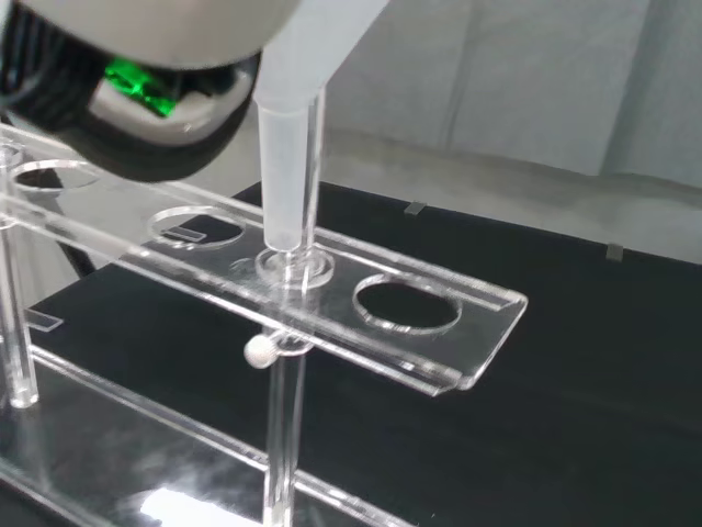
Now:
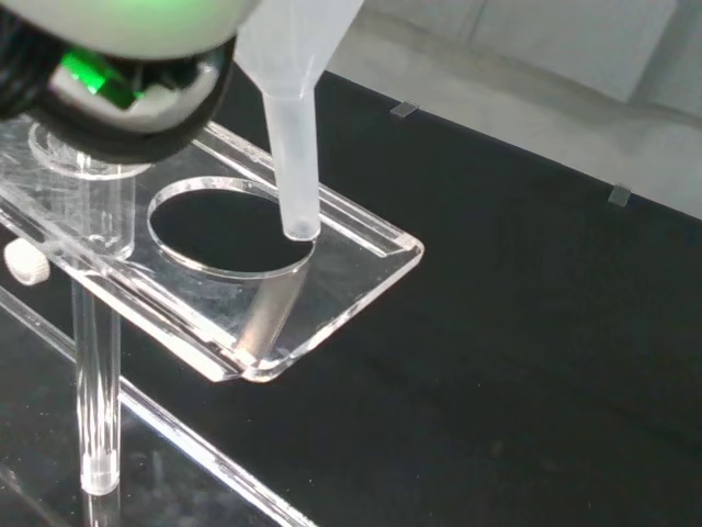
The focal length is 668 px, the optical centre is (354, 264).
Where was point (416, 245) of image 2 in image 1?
[520, 298]
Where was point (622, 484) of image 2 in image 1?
[679, 481]
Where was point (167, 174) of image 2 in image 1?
[348, 277]
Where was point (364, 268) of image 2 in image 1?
[493, 318]
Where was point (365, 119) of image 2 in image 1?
[386, 221]
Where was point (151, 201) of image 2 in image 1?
[353, 295]
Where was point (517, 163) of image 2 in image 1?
[521, 238]
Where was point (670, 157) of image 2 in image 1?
[648, 214]
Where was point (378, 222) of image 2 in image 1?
[490, 288]
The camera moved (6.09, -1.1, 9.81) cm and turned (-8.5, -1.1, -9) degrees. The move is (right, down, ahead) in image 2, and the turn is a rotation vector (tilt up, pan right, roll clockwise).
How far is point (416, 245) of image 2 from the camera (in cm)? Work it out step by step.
Match in image 1: (520, 298)
Lens distortion: small
Corrected for the turn = (520, 298) rotated by (8.5, 1.1, 9) degrees = (534, 226)
Disparity in x = 534 - 416 = 118 px
Pixels from centre = 534 - 354 = 180 px
Depth = (focal length * move right - pixels from centre * move ahead) / disparity = (668 * 6.09 - 180 * 9.81) / 118 = (4068.12 - 1765.8) / 118 = 2302.32 / 118 = 19.5 cm
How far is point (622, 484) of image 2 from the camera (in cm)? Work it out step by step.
Match in image 1: (679, 481)
Lens distortion: small
Corrected for the turn = (679, 481) rotated by (8.5, 1.1, 9) degrees = (652, 424)
Disparity in y = 424 - 484 = -60 px
Pixels from centre = 424 - 264 = 160 px
Depth = (focal length * move down - pixels from centre * move ahead) / disparity = (668 * (-1.1) - 160 * 9.81) / (-60) = (-734.8 - 1569.6) / (-60) = -2304.4 / (-60) = 38.4 cm
